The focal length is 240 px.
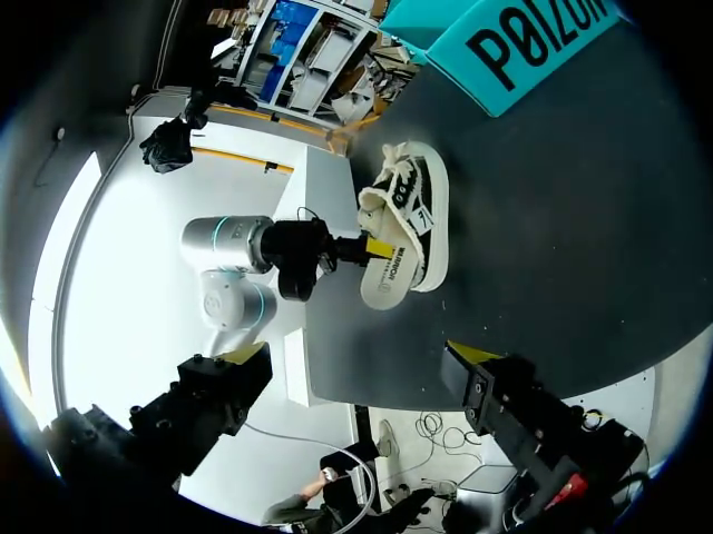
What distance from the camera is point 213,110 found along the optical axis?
1539 millimetres

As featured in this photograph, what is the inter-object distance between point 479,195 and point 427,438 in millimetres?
1438

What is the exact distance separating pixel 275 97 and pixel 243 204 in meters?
1.160

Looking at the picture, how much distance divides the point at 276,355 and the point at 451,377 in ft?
5.406

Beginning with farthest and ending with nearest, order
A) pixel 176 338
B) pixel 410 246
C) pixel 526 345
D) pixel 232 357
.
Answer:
pixel 176 338 > pixel 410 246 > pixel 526 345 > pixel 232 357

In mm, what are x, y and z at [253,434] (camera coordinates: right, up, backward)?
(-732, -1171, -1189)

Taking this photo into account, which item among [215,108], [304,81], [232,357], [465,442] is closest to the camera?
[232,357]

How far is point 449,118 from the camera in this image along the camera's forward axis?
34.2 centimetres

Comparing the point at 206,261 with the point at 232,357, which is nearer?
the point at 232,357

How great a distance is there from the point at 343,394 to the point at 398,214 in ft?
1.508

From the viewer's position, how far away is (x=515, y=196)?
0.788ft

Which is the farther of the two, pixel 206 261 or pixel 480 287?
pixel 206 261

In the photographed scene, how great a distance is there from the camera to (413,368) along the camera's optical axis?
1.152 ft

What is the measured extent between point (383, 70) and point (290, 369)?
220.6cm

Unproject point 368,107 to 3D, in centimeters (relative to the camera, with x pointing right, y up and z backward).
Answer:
(9.0, 164.3, -205.5)

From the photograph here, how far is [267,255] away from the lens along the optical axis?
33.7 cm

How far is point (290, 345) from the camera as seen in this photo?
4.675 feet

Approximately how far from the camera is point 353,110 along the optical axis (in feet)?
6.856

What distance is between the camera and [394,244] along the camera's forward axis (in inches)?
12.85

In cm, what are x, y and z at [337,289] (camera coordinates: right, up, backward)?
(-6.0, -6.5, -62.1)

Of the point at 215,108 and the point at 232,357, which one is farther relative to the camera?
the point at 215,108

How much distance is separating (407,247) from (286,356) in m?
1.446

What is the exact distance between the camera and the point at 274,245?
329 millimetres
